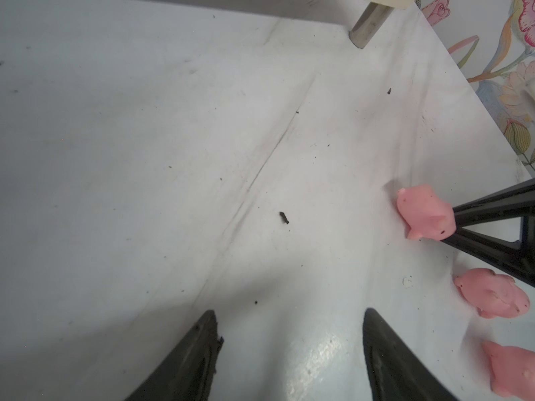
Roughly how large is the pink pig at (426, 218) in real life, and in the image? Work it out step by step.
Real size ≈ 4.0 cm
Edge pixels: (421, 185), (430, 238)
Size in the image = √((430 - 421)² + (238 - 185)²) = 54 px
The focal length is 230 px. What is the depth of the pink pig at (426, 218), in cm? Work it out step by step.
Depth = focal length × real size / size in the image = 230 × 4.0 / 54 = 17.0 cm
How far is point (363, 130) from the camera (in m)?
0.210
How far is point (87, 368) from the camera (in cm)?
7.8
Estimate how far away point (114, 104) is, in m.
0.112
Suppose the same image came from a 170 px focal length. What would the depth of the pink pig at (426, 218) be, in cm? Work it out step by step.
Depth = focal length × real size / size in the image = 170 × 4.0 / 54 = 12.6 cm
